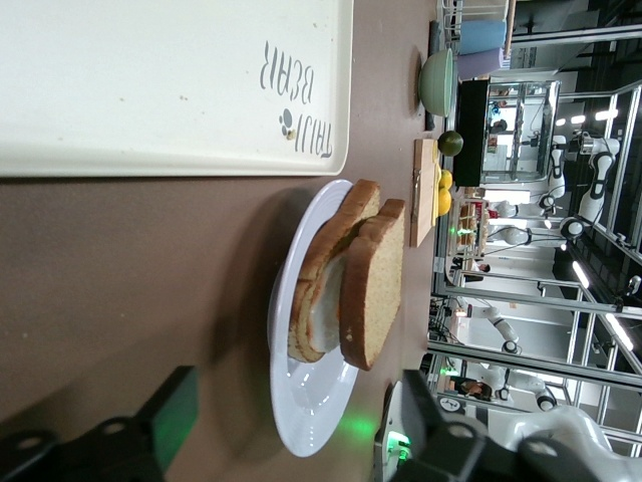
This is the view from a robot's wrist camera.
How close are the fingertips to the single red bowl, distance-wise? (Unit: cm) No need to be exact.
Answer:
I don't see the single red bowl anywhere in the frame.
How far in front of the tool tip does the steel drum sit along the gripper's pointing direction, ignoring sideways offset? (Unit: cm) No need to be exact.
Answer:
I can't see the steel drum here.
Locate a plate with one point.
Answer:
(311, 408)
